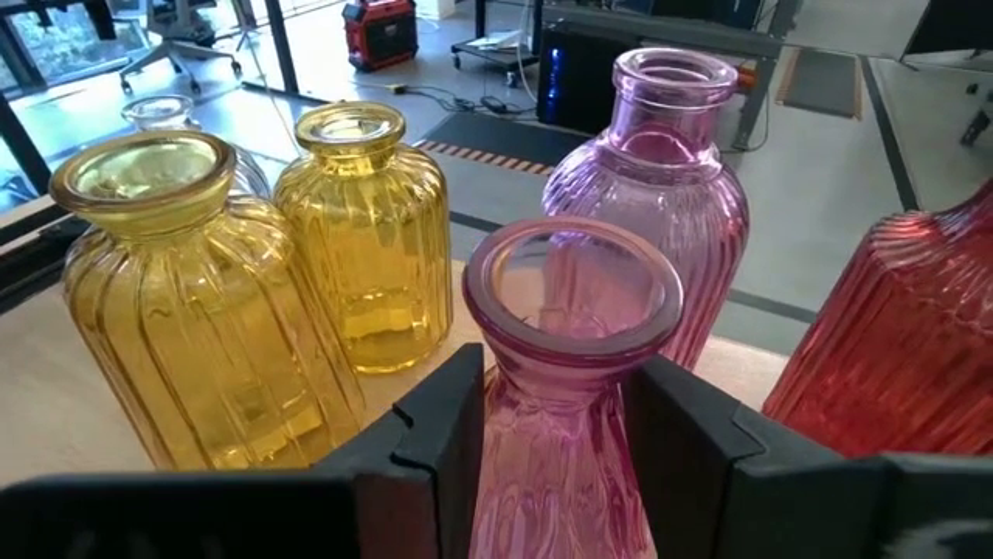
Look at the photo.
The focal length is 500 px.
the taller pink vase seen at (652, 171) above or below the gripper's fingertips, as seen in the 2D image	Above.
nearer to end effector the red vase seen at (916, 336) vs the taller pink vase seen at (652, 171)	The taller pink vase.
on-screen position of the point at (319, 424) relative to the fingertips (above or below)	Below.
